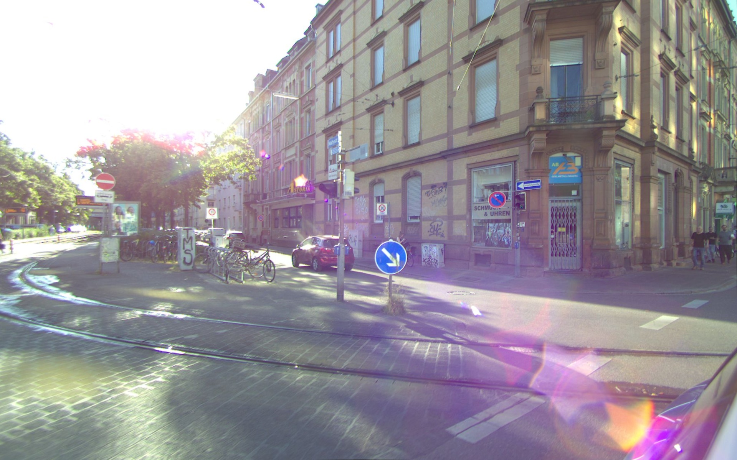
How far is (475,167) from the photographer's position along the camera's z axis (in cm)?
1534

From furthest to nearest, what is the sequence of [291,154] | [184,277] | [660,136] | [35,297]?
[291,154] > [660,136] > [184,277] > [35,297]

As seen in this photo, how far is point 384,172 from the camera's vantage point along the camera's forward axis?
68.5 ft

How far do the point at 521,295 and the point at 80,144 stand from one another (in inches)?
1465

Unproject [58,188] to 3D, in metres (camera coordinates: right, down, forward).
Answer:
(-62.78, -7.49, 78.47)

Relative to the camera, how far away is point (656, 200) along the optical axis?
1462 centimetres

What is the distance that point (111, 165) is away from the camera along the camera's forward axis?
33271 millimetres

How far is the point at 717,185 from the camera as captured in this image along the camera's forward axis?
2284cm

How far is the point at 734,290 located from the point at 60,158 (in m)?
43.1

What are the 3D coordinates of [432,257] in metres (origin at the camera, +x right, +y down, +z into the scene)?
(3.07, 1.35, 16.87)

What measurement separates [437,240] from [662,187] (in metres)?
9.60

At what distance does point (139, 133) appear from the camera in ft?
104

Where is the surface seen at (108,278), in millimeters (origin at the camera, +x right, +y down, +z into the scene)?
(-8091, 1607, 12108)

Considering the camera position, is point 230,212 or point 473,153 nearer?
point 473,153

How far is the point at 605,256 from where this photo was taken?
12.5m

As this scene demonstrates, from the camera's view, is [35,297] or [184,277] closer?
[35,297]

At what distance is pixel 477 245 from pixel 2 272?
17352mm

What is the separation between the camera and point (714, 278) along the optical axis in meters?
11.5

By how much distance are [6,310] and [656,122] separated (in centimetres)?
2000

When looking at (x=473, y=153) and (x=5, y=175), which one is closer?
(x=473, y=153)

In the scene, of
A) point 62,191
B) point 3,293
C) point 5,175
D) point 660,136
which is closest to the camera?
point 3,293

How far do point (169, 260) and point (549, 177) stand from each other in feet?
56.2

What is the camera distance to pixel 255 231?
4227cm
